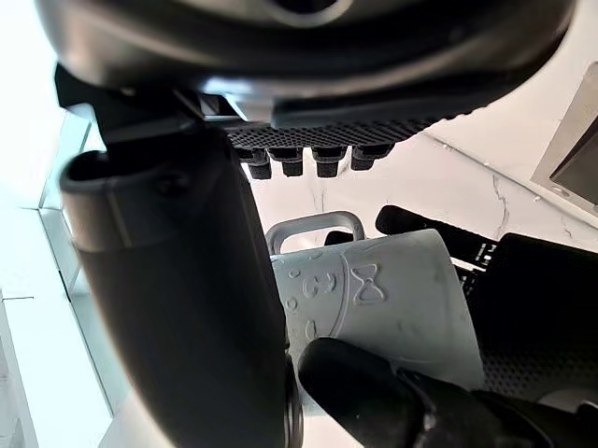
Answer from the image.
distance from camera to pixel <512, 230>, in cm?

The camera is 58.8 centimeters from pixel <512, 230>.

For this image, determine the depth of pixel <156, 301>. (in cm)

Roughly 5.0 centimeters.

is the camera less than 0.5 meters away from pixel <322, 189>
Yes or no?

No

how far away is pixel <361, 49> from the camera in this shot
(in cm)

4.5 centimeters or so.

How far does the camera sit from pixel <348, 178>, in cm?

It's 80.5 centimeters away.

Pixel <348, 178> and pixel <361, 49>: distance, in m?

I'd say 0.778 meters.

